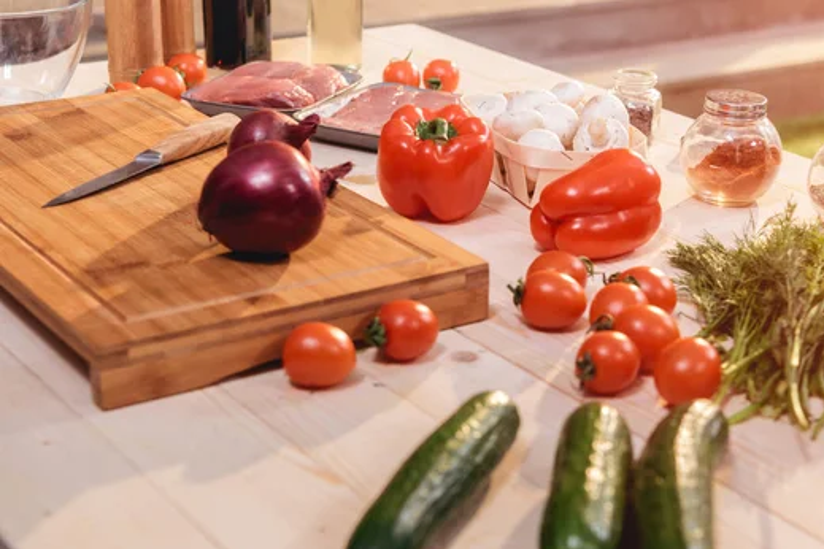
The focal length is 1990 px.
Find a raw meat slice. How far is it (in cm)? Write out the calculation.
Position in the image: (272, 84)
Edge pixels: (189, 91), (346, 81)
Size in the image = √((346 − 189)² + (91 − 81)²) = 157 px
True size ≈ 14.2 cm
Distance from the camera = focal length × true size ÷ size in the image = 1990 × 14.2 ÷ 157 = 180.0 cm
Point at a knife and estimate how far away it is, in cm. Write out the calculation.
Position in the image: (159, 154)
Edge pixels: (45, 207), (238, 119)
Size in the image = √((238 − 45)² + (207 − 119)²) = 212 px
True size ≈ 16.7 cm
Distance from the camera = focal length × true size ÷ size in the image = 1990 × 16.7 ÷ 212 = 156.8 cm
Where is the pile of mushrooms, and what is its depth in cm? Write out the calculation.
Position in the image: (558, 118)
Edge pixels: (467, 105), (637, 132)
Size in the image = √((637 − 467)² + (132 − 105)²) = 172 px
True size ≈ 14.2 cm
Distance from the camera = focal length × true size ÷ size in the image = 1990 × 14.2 ÷ 172 = 164.3 cm
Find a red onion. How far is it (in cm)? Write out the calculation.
Position in the image: (265, 199)
Edge pixels: (199, 214), (350, 170)
Size in the image = √((350 − 199)² + (214 − 170)²) = 157 px
True size ≈ 10.9 cm
Distance from the camera = focal length × true size ÷ size in the image = 1990 × 10.9 ÷ 157 = 138.2 cm
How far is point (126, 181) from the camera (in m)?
1.529
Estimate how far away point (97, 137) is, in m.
1.619
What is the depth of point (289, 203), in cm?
138.3
